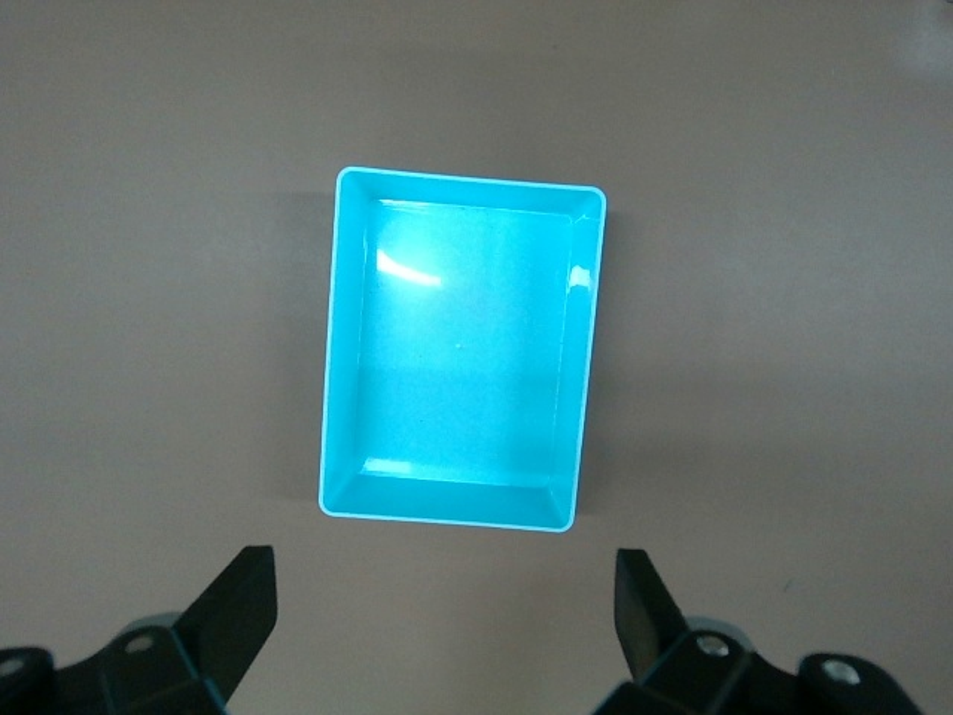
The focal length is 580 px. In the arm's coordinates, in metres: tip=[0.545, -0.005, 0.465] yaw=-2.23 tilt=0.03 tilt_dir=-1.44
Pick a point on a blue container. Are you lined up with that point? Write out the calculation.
Blue container: at (344, 358)
Going straight down, the gripper lands at: (463, 392)
Error right in the picture ≈ -0.118 m
Error up in the picture ≈ 0.043 m
Picture right, in the arm's axes = (cos(yaw), sin(yaw)) = (cos(-2.23), sin(-2.23)) = (-0.612, -0.790)
Picture up, in the arm's axes = (-sin(yaw), cos(yaw)) = (0.790, -0.612)
Move = error right × picture right + error up × picture up = -0.118 × (-0.612, -0.790) + 0.043 × (0.790, -0.612) = (0.106, 0.067) m
Goal = tip + move = (0.545, -0.005) + (0.106, 0.067) = (0.651, 0.062) m
Length of the move = √(0.106² + 0.067²) = 0.125 m
Lined up (within 0.02 m)? 0.125 ≥ 0.02, so no
